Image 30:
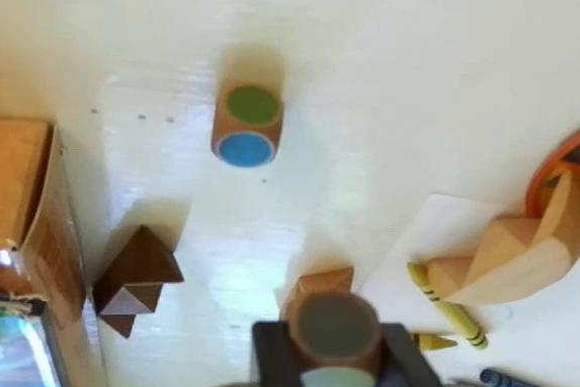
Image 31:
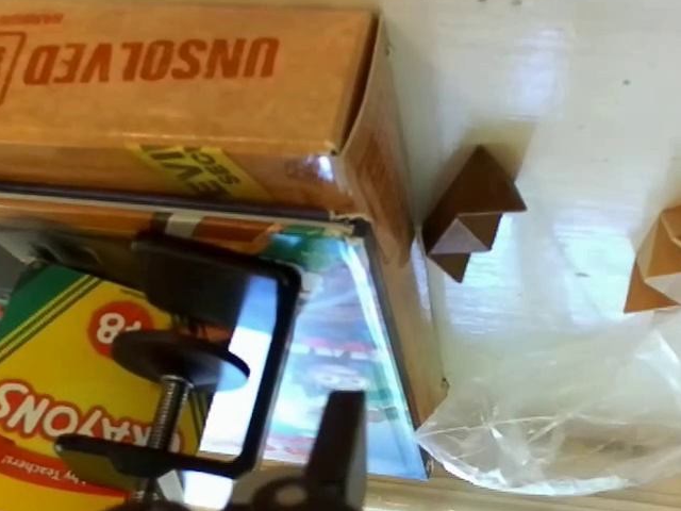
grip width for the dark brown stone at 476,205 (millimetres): 25
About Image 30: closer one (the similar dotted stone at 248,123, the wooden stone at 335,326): wooden stone
